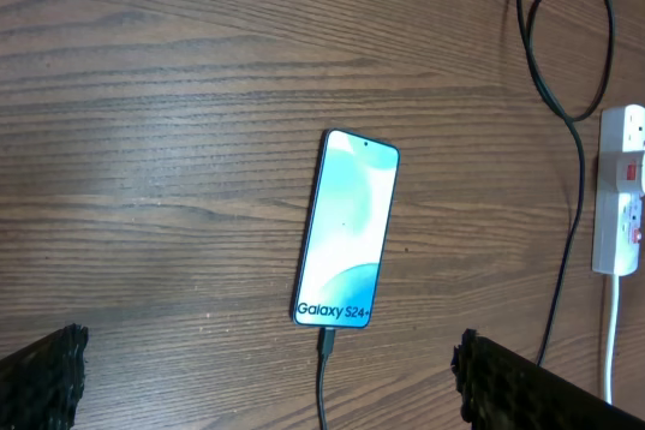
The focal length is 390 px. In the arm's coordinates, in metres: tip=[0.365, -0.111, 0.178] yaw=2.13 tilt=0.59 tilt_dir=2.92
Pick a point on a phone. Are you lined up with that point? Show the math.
Phone: at (354, 185)
Where the gripper would land: (156, 251)
Offset right in the image ~ 0.154 m
Offset up in the image ~ 0.048 m
Image right, in the arm's axes = (cos(yaw), sin(yaw)) = (cos(2.13), sin(2.13)) = (-0.531, 0.848)
Image up, in the arm's axes = (-sin(yaw), cos(yaw)) = (-0.848, -0.531)
Move = offset right * image right + offset up * image up = 0.154 * (-0.531, 0.848) + 0.048 * (-0.848, -0.531) = (-0.122, 0.105) m
New position = tip + move = (0.365, -0.111) + (-0.122, 0.105) = (0.243, -0.006) m
Length of the move = sqrt((-0.122)**2 + 0.105**2) = 0.161 m
Lined up (within 0.02 m)? 0.161 >= 0.02, so no
